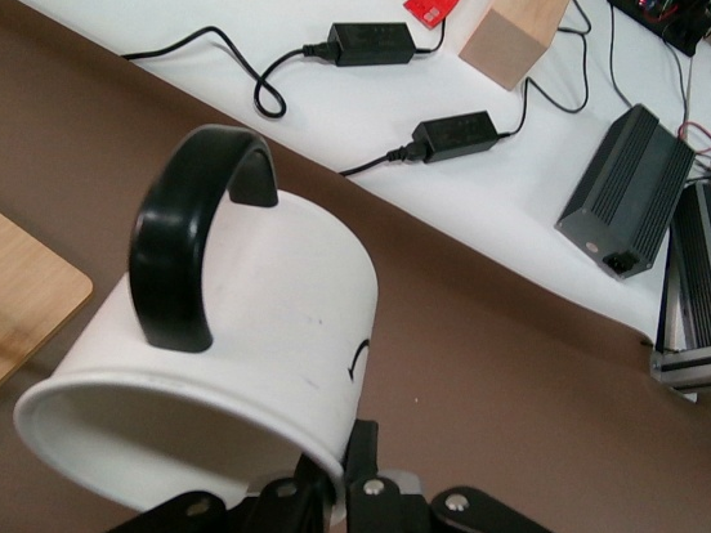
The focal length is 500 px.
### Which is closest to the camera between the cup at [218, 361] and point [66, 151]?
The cup at [218, 361].

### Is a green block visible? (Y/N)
N.

